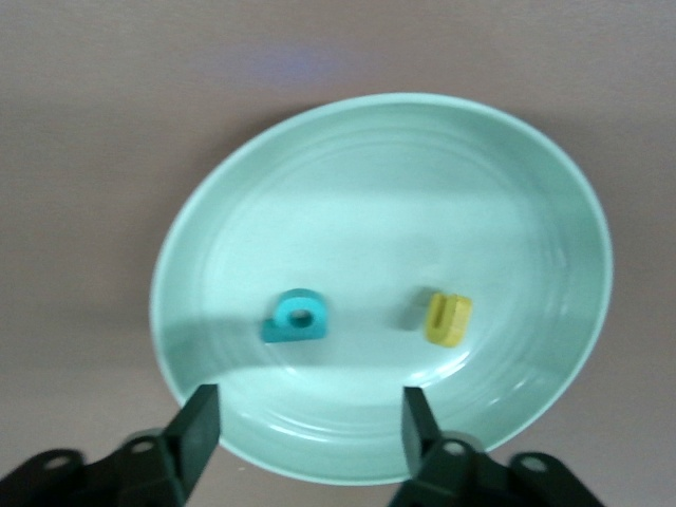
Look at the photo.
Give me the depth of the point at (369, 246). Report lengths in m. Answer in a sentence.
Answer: Along the camera's viewing axis, the point at (369, 246) is 0.183 metres out.
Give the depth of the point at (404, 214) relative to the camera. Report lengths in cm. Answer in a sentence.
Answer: The point at (404, 214) lies at roughly 17.7 centimetres from the camera.
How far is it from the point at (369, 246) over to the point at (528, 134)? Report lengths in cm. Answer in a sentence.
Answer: In the real scene, the point at (369, 246) and the point at (528, 134) are separated by 7.7 centimetres, point to point.
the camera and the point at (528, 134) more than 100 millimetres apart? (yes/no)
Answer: yes
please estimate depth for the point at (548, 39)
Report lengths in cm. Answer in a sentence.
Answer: Looking through the camera, the point at (548, 39) is about 15.8 centimetres away.
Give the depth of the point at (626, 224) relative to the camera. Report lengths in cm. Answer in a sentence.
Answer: Relative to the camera, the point at (626, 224) sits at a depth of 19.5 centimetres.
